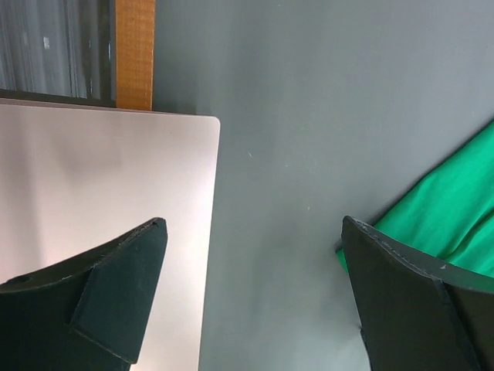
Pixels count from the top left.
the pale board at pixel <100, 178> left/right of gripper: left
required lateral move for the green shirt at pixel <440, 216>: right
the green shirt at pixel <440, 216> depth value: 11.7 inches
